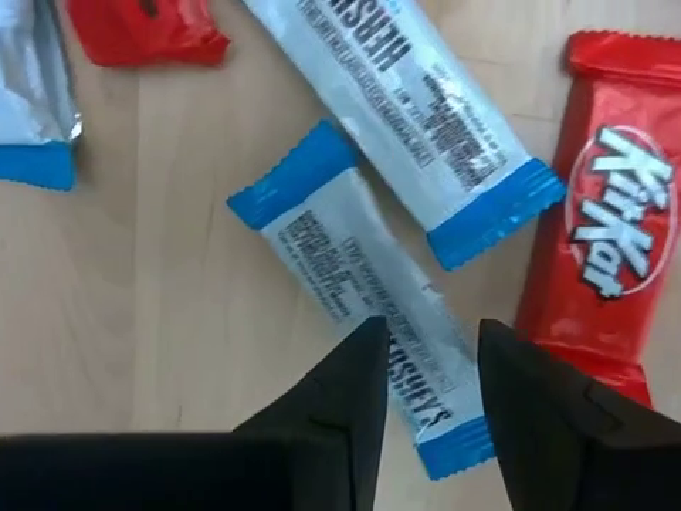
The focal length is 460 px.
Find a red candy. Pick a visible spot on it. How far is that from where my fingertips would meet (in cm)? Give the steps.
Where the fingertips would meet: pixel (437, 337), depth ≈ 10.9 cm
Red candy: pixel (138, 33), depth ≈ 10.3 cm
Ahead = object depth − fingertip depth = 10.3 − 10.9 = -0.6 cm
Right of the fingertips ≈ -6.8 cm
Down from the fingertips ≈ -7.0 cm
Total distance = √(ahead² + right² + down²) = √((-0.6)² + (-6.8)² + (-7.0)²) = 9.8 cm
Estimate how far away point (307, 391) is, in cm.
6.9
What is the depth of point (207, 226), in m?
0.124
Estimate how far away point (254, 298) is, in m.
0.128
